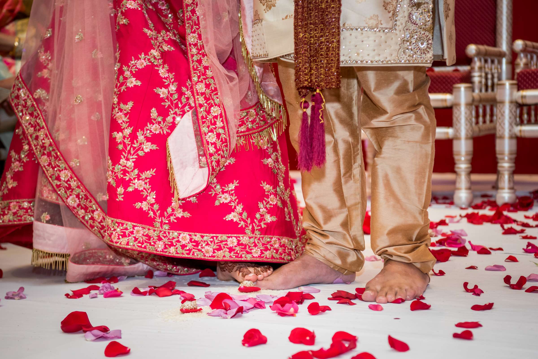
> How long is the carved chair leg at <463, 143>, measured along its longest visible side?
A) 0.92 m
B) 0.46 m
B)
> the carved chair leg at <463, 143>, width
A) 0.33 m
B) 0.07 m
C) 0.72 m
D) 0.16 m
B)
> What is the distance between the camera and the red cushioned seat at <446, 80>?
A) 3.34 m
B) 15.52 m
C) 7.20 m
A)
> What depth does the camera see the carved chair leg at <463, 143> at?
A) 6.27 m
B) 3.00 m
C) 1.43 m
B)
